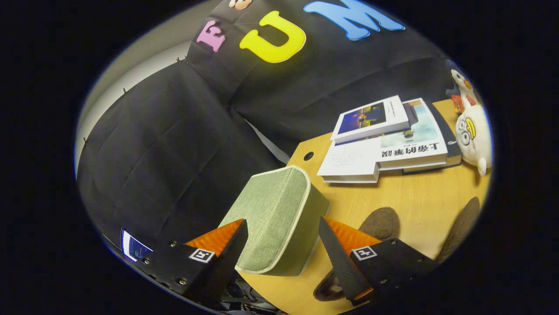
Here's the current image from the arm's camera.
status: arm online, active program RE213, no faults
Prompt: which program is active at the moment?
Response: RE213

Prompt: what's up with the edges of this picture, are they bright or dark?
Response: dark, black around a round view

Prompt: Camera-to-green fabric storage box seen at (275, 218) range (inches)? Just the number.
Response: 9.1

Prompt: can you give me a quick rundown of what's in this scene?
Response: a gripper with orange and black fingers is reaching toward a soft green box on a light wooden table. there are some books, a white bird-like toy and a couple of brown items on the table too. behind it all is dark fabric with big colorful letters on it.

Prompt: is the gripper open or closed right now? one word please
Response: open

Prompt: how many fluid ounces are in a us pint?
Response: 16 us fluid ounces

